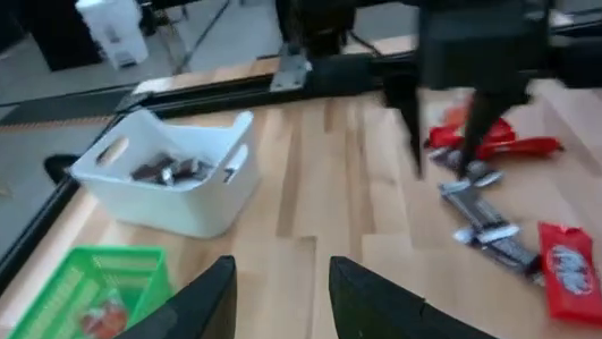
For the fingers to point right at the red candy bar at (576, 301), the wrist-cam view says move down.
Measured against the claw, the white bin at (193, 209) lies left.
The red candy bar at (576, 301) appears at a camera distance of 25.3 cm.
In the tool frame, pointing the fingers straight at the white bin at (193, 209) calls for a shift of 6.8 cm to the left and 7.1 cm down.
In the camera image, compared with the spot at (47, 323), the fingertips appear higher.
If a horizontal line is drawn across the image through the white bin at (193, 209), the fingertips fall below it.
